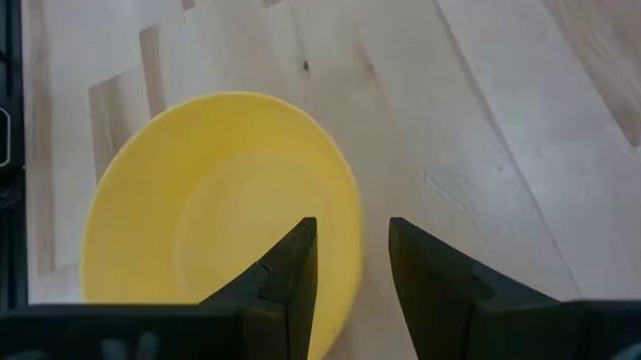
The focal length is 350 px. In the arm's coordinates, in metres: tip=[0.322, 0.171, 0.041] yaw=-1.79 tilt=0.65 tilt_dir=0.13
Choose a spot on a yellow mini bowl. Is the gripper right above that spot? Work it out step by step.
Yellow mini bowl: at (231, 168)
Spot straight below the gripper: (372, 238)
Offset right in the image ≈ -0.071 m
Offset up in the image ≈ 0.037 m
Image right, in the arm's axes = (cos(yaw), sin(yaw)) = (cos(-1.79), sin(-1.79)) = (-0.217, -0.976)
Image up, in the arm's axes = (-sin(yaw), cos(yaw)) = (0.976, -0.217)
Move = offset right · image right + offset up · image up = -0.071 · (-0.217, -0.976) + 0.037 · (0.976, -0.217) = (0.052, 0.061) m
Target = tip + move = (0.322, 0.171) + (0.052, 0.061) = (0.374, 0.232) m
Distance to move = √(0.052² + 0.061²) = 0.080 m
Lined up (within 0.02 m)? 0.080 ≥ 0.02, so no
